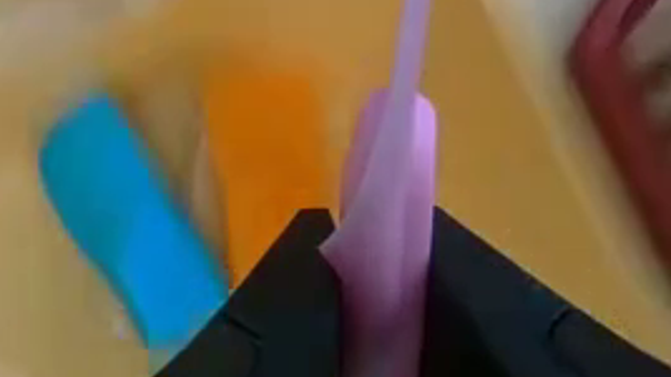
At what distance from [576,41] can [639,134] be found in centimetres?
4.0

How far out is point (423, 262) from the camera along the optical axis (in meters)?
0.089

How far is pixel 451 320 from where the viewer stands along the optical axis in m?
0.079

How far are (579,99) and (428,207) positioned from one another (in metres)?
0.155

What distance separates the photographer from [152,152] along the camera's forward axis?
21.4cm

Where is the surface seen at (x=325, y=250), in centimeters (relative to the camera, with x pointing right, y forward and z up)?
(-0.1, 9.1, -0.7)

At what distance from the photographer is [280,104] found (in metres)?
0.216

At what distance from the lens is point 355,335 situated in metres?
0.090

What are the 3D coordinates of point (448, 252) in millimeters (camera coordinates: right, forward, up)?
(12, 91, -7)

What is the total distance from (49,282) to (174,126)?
51 millimetres

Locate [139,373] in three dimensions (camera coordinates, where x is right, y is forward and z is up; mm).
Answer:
(-49, 206, -45)

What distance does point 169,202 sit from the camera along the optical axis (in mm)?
207

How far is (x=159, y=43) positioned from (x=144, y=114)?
0.019m

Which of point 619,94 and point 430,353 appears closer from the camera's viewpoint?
point 430,353

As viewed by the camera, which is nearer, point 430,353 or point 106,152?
point 430,353

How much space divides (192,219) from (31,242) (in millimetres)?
41

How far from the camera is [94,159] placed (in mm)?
203

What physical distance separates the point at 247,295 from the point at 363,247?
0.014 m

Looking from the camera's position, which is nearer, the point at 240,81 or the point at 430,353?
the point at 430,353

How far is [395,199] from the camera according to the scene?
0.086 m

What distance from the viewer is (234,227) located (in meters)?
0.206
